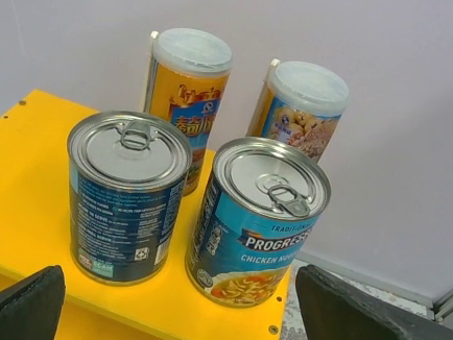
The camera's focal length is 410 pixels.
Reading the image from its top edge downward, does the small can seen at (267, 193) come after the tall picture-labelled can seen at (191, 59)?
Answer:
yes
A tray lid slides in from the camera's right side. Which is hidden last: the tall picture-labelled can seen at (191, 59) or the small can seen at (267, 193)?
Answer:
the tall picture-labelled can
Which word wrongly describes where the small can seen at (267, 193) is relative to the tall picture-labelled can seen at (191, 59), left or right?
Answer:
left
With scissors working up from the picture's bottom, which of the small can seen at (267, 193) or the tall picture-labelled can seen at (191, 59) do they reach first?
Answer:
the small can
